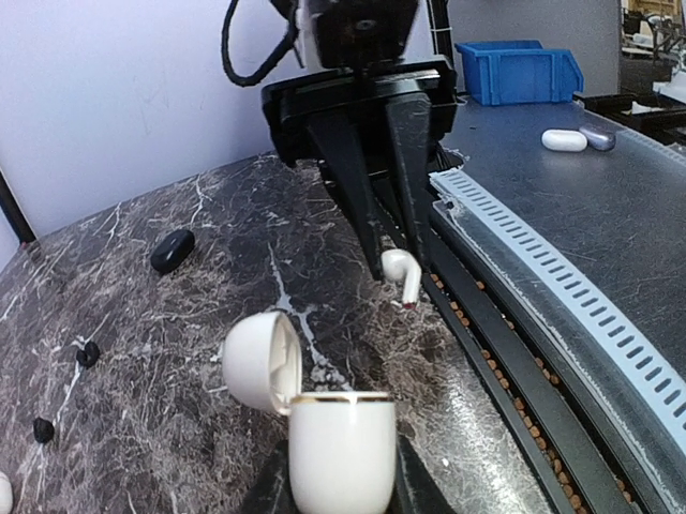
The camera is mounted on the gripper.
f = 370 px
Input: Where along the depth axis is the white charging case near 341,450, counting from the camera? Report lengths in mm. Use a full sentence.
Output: The distance between the lens and the white charging case near 341,450 is 59 millimetres.
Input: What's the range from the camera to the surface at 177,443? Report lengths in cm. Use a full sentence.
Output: From where the picture was taken, the surface at 177,443 is about 21.2 centimetres away.
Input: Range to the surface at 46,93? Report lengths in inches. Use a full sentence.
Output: The camera sees the surface at 46,93 at a depth of 20.9 inches.
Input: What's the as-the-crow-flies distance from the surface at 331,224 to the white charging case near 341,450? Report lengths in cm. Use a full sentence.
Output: Between the surface at 331,224 and the white charging case near 341,450, the distance is 34.1 centimetres.
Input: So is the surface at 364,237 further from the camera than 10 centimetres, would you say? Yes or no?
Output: yes
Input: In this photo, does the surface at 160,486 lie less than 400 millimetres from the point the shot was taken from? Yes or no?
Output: yes
